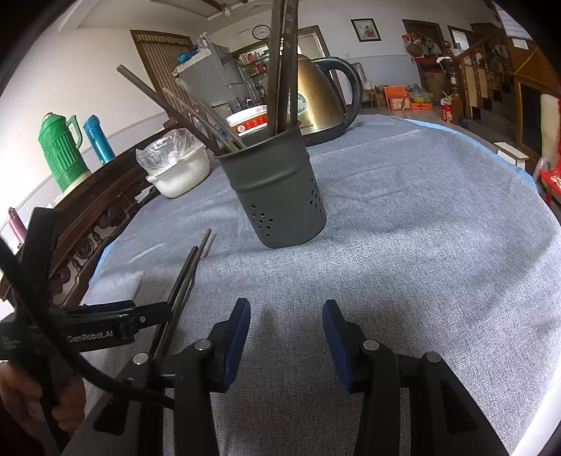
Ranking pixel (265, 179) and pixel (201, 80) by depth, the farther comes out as pixel (201, 80).
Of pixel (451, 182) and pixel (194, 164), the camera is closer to pixel (451, 182).
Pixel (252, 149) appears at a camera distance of 5.4 in.
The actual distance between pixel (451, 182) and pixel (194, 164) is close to 20.0 in.
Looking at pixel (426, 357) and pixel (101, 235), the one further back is pixel (101, 235).
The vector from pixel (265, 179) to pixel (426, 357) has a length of 5.8 in.
